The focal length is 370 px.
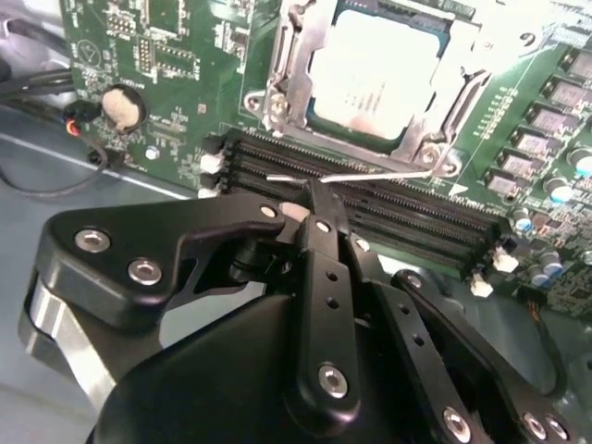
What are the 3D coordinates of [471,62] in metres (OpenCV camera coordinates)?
(0.066, -0.059, 0.135)

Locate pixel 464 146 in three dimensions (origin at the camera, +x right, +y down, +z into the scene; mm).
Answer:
(75, -32, 161)

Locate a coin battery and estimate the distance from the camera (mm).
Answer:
[124,106], 183 mm

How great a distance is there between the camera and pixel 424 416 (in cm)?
6.5

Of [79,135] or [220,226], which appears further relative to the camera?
[79,135]

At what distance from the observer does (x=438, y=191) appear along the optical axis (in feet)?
0.582

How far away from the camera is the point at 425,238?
0.631ft

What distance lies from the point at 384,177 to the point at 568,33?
0.085 metres

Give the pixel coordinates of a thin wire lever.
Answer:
(388, 176)

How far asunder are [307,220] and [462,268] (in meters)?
0.118

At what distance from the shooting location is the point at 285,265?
0.112 metres

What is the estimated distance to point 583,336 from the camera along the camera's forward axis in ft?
0.649

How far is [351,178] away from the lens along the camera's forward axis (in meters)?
0.179

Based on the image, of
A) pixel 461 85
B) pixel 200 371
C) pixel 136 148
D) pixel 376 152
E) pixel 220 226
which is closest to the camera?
pixel 200 371

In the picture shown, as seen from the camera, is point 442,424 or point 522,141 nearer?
point 442,424

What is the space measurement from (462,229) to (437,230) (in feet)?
0.039

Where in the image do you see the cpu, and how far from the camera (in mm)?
(371, 75), 144 mm

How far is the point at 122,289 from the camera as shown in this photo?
0.064 meters

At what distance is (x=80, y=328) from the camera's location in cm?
6.4

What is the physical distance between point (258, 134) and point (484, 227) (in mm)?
120
